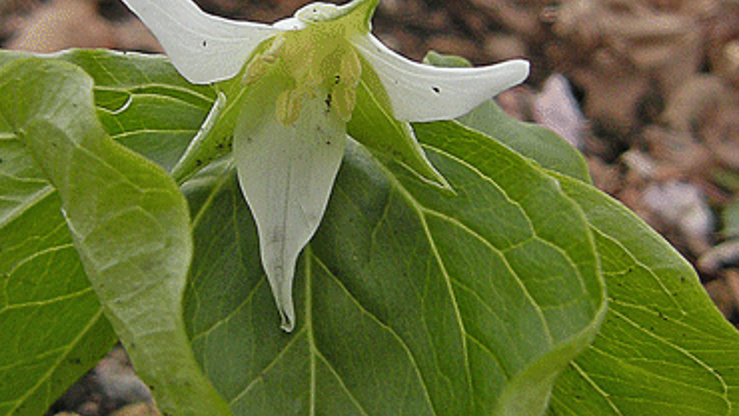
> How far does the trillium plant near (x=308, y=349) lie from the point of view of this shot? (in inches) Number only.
8.9
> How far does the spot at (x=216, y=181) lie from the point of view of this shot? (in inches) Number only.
9.3
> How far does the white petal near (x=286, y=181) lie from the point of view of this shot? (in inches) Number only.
9.0
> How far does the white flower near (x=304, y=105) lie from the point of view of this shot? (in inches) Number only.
9.0
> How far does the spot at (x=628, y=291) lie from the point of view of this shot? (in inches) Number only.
9.4
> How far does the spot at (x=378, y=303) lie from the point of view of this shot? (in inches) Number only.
9.1
